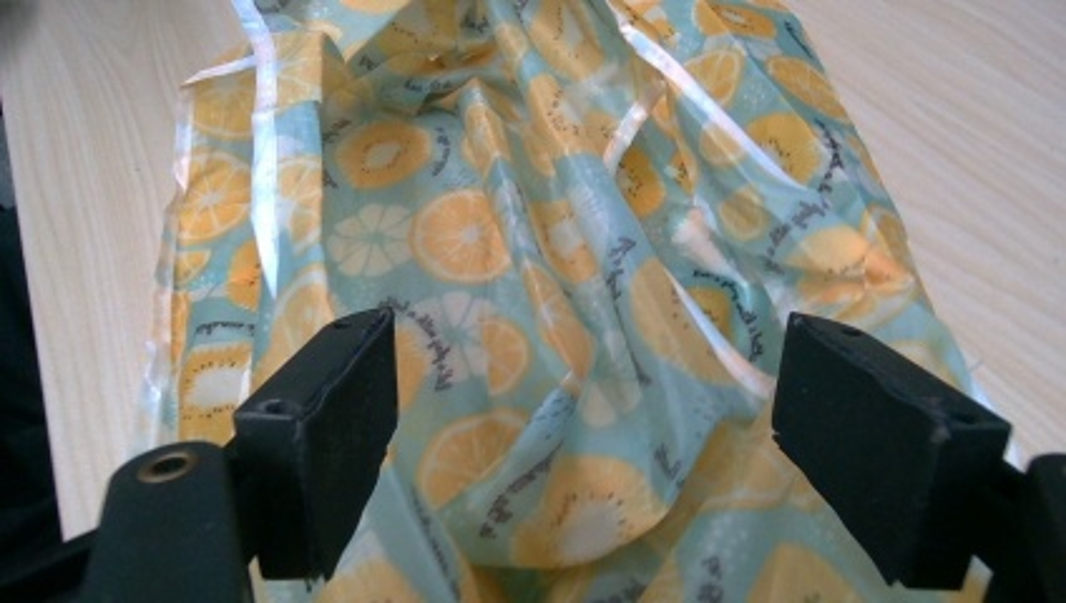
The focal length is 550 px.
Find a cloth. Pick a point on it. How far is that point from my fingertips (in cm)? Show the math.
Where the fingertips would meet: at (575, 333), depth ~ 11.2 cm
Cloth: at (566, 174), depth ~ 20.1 cm
Ahead = object depth - fingertip depth = 20.1 - 11.2 = 8.9 cm
Right of the fingertips ~ 0.4 cm
Down from the fingertips ~ -5.3 cm
Total distance = sqrt(ahead**2 + right**2 + down**2) = sqrt(8.9**2 + 0.4**2 + (-5.3)**2) = 10.4 cm
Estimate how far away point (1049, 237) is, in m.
0.243
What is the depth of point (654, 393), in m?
0.163
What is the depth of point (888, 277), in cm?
16.8
